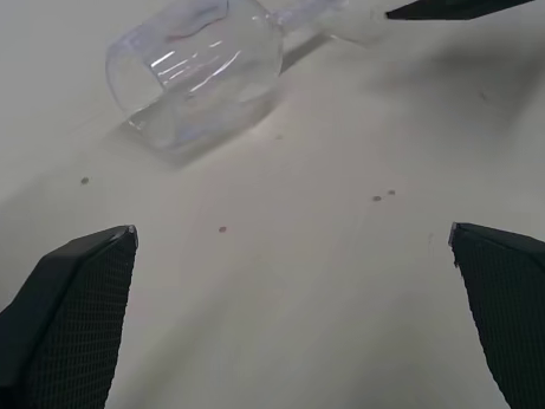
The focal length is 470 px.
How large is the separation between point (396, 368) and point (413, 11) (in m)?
0.215

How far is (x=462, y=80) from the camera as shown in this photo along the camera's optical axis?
271 mm

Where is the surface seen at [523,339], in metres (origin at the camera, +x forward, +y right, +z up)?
(0.079, 0.042, -0.023)

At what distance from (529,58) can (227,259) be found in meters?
0.227

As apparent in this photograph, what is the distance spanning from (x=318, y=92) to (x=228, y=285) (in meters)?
0.142

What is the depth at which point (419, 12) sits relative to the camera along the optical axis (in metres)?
0.272

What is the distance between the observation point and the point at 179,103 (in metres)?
0.268

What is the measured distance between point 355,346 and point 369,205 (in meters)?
0.072

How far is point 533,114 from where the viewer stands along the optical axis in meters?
0.244

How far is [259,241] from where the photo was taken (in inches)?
7.58

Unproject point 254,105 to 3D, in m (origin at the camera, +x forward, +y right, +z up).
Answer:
(0.264, -0.010, 0.056)

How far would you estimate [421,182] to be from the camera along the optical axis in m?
0.212

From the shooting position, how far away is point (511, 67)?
10.94 inches

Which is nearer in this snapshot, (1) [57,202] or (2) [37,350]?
(2) [37,350]

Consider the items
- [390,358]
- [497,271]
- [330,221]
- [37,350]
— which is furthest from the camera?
[330,221]

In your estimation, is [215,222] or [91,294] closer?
[91,294]

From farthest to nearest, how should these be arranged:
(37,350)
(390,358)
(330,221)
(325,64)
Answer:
(325,64) → (330,221) → (390,358) → (37,350)

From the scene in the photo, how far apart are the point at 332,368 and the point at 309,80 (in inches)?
7.21

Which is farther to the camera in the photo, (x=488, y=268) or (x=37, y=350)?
(x=488, y=268)

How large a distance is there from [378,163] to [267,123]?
0.065 metres

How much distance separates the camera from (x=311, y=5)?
1.137ft

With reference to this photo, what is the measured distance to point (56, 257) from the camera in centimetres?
7.7

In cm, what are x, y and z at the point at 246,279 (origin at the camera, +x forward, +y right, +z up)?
(17.8, -1.0, -2.9)
